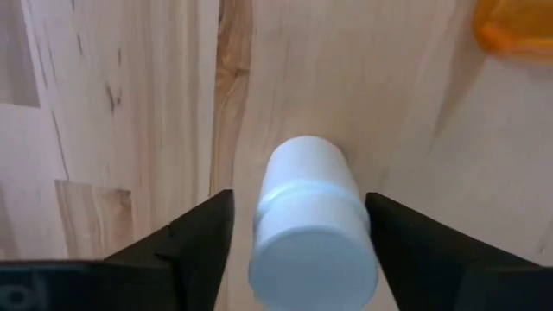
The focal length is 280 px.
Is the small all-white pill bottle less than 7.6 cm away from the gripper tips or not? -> yes
